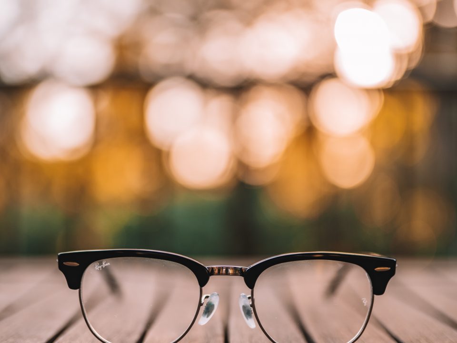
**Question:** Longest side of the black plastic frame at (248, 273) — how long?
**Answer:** Estimated 5.4 inches.

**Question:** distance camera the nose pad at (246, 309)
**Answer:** Somewhere near 7.4 inches.

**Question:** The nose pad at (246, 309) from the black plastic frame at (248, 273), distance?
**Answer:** Roughly 0.6 inches.

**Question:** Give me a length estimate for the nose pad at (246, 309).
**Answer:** It comes to about 0.6 inches.

